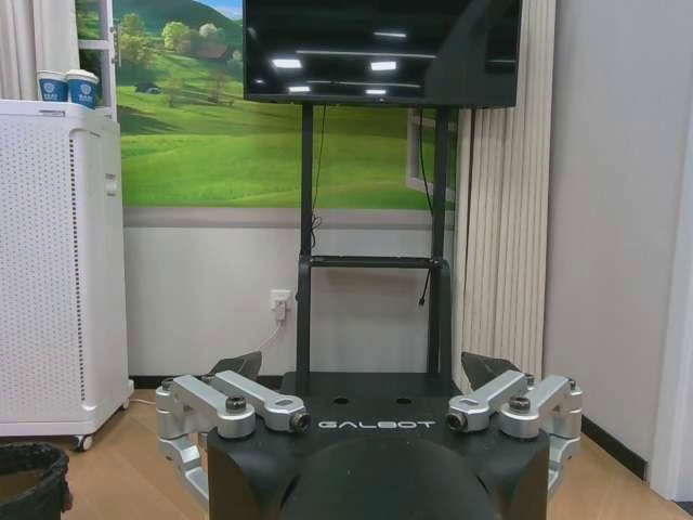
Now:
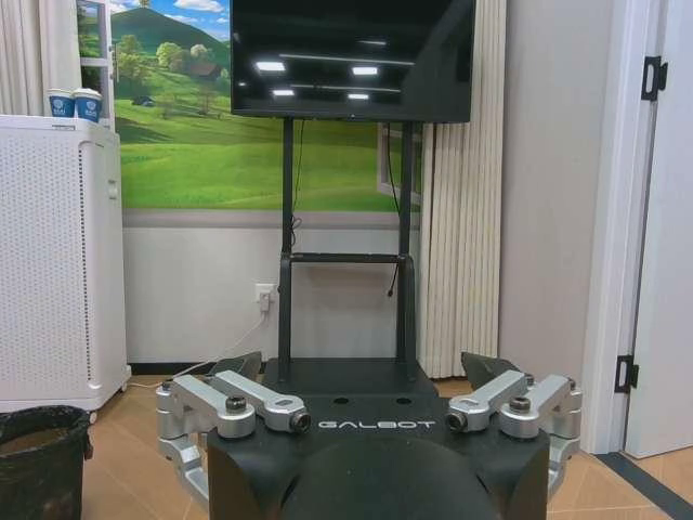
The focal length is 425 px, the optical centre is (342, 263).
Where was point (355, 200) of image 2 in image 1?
[382, 197]
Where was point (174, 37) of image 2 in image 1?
[182, 15]
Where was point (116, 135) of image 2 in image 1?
[116, 125]
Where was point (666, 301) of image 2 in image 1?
out of view
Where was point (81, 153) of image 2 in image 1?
[73, 142]
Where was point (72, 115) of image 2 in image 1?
[64, 100]
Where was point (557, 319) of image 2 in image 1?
[621, 334]
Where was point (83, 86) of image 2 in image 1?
[80, 68]
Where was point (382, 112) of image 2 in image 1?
[415, 95]
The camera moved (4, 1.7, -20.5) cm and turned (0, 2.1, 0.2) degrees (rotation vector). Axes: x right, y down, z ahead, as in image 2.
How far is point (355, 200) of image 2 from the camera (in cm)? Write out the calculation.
Same point in image 1: (382, 197)
Lens distortion: small
Without the rotation = (382, 197) rotated by (0, -2.1, -0.2) degrees = (366, 197)
Disparity in x = 366 - 355 = 11 px
Pixels from centre = 366 - 342 = 24 px
Depth = (focal length * move right - pixels from centre * move ahead) / disparity = (425 * 4 - 24 * (-20.5)) / 11 = (1700 - (-492)) / 11 = 2192 / 11 = 199.3 cm
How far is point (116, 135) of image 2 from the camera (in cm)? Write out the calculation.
Same point in image 1: (116, 125)
Lens distortion: small
Without the rotation = (116, 125) rotated by (0, -2.1, -0.2) degrees = (95, 123)
Disparity in x = 95 - 116 = -21 px
Pixels from centre = 95 - 342 = -247 px
Depth = (focal length * move right - pixels from centre * move ahead) / disparity = (425 * 4 - (-247) * (-20.5)) / (-21) = (1700 - 5063.5) / (-21) = -3363.5 / (-21) = 160.2 cm
